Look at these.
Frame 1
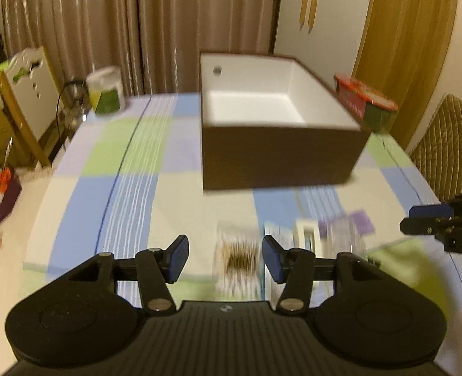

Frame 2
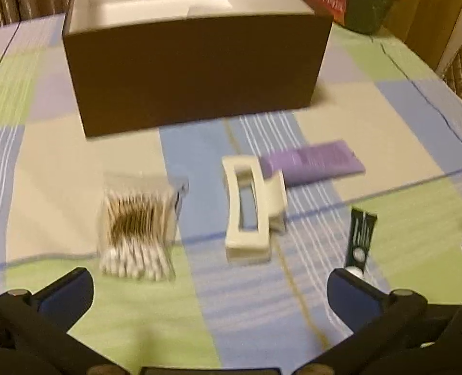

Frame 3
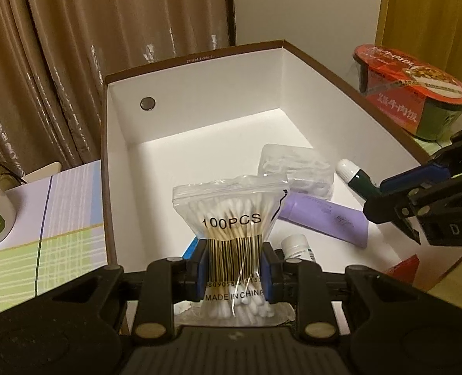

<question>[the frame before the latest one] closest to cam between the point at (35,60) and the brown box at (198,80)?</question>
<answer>The brown box at (198,80)</answer>
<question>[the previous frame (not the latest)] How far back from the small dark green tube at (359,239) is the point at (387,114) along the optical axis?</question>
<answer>5.0 in</answer>
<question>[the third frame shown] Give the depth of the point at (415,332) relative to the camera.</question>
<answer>2.0 in</answer>
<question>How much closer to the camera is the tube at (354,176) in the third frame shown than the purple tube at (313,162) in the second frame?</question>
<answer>4.7 in</answer>
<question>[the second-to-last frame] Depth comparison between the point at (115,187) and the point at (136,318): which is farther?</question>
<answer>The point at (115,187)</answer>
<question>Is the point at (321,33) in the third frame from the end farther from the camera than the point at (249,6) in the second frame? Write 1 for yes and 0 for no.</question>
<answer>1</answer>
